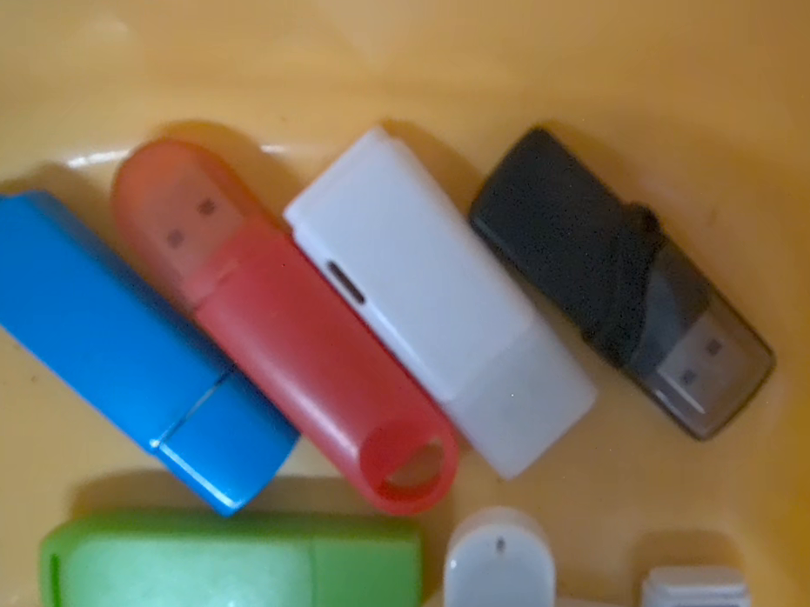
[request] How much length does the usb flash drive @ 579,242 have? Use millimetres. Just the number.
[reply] 52
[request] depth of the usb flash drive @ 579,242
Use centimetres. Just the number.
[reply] 8.6
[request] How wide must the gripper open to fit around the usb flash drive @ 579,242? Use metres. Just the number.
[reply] 0.018
